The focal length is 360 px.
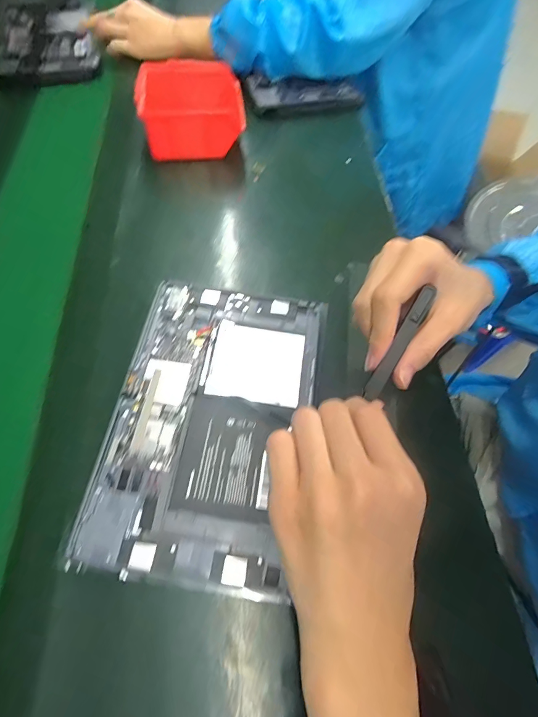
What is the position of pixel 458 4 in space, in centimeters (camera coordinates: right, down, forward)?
(31.4, -58.8, 60.1)

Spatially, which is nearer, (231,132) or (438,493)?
(438,493)

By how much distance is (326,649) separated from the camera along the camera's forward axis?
0.553ft

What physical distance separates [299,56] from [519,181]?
643 mm

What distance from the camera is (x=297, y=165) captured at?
1.689ft

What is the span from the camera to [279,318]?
1.190 ft

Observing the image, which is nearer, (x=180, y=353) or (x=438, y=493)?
(x=180, y=353)

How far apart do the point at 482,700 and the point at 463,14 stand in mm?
940

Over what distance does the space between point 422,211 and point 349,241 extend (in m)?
0.64

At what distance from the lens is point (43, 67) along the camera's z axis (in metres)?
0.60

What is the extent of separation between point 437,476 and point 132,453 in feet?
1.11

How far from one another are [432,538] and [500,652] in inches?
3.94

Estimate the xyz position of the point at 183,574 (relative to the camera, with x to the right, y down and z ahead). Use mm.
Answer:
(-61, 153, 257)

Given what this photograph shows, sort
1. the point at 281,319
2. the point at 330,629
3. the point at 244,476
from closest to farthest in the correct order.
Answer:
the point at 330,629 < the point at 244,476 < the point at 281,319

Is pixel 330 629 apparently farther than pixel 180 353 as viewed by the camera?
No

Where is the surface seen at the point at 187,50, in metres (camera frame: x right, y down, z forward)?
(-0.133, -0.507, 0.596)

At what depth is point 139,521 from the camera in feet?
0.89

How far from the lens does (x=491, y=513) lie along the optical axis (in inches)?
15.07

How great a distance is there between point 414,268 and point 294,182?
337 millimetres

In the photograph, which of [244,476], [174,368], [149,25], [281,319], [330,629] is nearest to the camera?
[330,629]

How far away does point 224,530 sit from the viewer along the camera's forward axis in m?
0.27

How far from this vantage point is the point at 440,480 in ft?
1.38

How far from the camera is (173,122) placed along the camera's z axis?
462 mm
